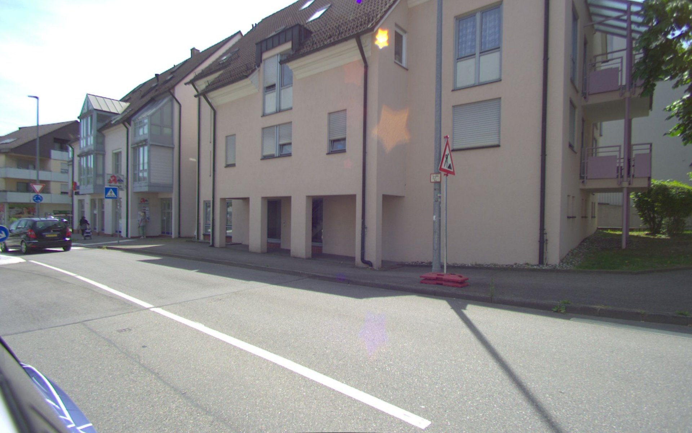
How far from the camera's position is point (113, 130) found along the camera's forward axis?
25.3 metres

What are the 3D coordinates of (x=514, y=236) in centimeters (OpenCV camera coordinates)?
(486, 58, 1005)

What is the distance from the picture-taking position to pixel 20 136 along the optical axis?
46.0 metres

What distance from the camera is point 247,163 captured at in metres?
15.1

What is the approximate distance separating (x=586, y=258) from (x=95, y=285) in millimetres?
11669

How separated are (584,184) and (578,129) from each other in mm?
1785

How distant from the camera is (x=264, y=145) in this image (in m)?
14.4

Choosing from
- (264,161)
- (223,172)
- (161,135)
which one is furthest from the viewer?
(161,135)

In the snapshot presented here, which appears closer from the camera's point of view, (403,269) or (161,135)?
(403,269)

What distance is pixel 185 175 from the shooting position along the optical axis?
23892 mm

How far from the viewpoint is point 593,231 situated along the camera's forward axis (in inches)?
572

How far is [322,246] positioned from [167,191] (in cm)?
1429

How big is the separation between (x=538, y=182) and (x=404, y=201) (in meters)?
4.12

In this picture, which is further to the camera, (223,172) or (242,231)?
(242,231)

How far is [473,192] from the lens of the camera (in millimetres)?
10751

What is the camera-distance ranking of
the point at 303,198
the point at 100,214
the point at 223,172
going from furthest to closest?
the point at 100,214
the point at 223,172
the point at 303,198

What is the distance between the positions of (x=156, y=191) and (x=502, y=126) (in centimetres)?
2273

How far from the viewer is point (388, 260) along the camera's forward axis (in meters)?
12.1

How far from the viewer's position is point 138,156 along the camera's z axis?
23203 millimetres

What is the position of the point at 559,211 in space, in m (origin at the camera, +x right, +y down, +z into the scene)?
(5.70, -0.09, 9.35)

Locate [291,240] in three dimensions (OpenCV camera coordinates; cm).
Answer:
(-220, 110, 1597)

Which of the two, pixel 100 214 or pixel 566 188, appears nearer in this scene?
pixel 566 188

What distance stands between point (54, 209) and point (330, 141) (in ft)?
173
